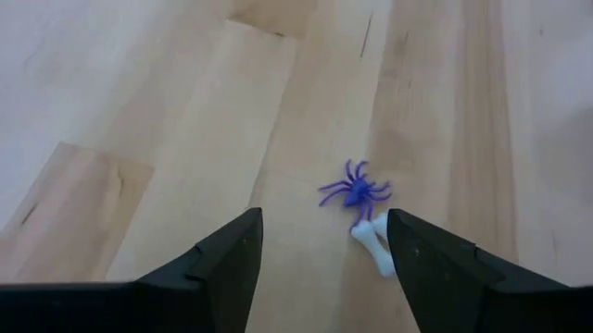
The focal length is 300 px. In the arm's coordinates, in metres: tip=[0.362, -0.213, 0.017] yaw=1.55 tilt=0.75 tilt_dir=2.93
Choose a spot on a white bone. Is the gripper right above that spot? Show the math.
White bone: pixel (374, 245)
Where the gripper would land: (314, 232)
Gap right in the image ≈ 0.025 m
Gap up in the image ≈ -0.005 m
Image right, in the arm's axes = (cos(yaw), sin(yaw)) = (cos(1.55), sin(1.55)) = (0.021, 1.000)
Image up, in the arm's axes = (-sin(yaw), cos(yaw)) = (-1.000, 0.021)
Move = gap right * image right + gap up * image up = 0.025 * (0.021, 1.000) + (-0.005) * (-1.000, 0.021) = (0.006, 0.025) m
New position = tip + move = (0.362, -0.213) + (0.006, 0.025) = (0.368, -0.188) m
Length of the move = sqrt(0.006^2 + 0.025^2) = 0.026 m
Lined up (within 0.02 m)? 0.026 >= 0.02, so no
